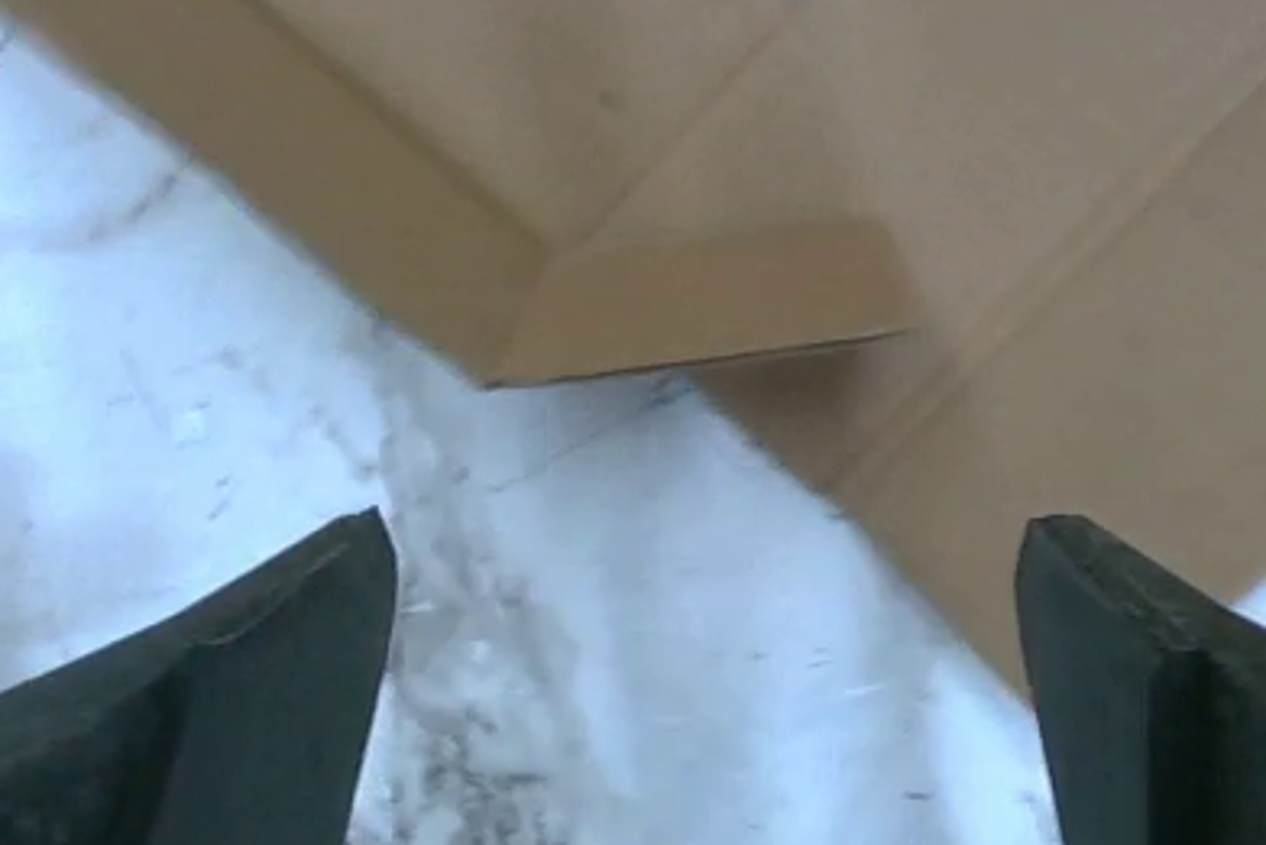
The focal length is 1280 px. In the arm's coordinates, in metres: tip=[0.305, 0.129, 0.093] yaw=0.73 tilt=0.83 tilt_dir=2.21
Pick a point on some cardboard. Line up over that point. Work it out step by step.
Cardboard: pixel (1241, 118)
Spot straight below the gripper: (669, 461)
Gap right in the image ≈ 0.096 m
Gap up in the image ≈ 0.059 m
Image right, in the arm's axes = (cos(yaw), sin(yaw)) = (cos(0.73), sin(0.73)) = (0.745, 0.667)
Image up, in the arm's axes = (-sin(yaw), cos(yaw)) = (-0.667, 0.745)
Move = gap right × image right + gap up × image up = 0.096 × (0.745, 0.667) + 0.059 × (-0.667, 0.745) = (0.032, 0.108) m
Target = tip + move = (0.305, 0.129) + (0.032, 0.108) = (0.337, 0.237) m
Distance to move = √(0.032² + 0.108²) = 0.113 m
Lined up before moving (within 0.02 m)? 0.113 ≥ 0.02, so no
